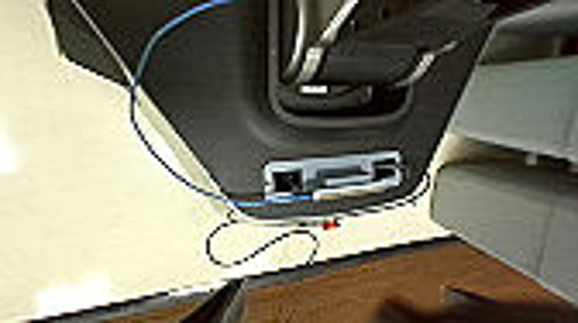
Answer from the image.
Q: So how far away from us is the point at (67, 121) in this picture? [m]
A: 0.617 metres
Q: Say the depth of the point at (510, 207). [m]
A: 0.786 metres
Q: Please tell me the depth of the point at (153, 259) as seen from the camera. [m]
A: 0.738 metres
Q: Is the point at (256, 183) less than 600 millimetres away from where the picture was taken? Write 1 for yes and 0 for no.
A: 1
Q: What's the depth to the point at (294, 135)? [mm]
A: 401 millimetres
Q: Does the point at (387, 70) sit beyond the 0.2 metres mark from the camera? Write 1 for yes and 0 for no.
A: 1
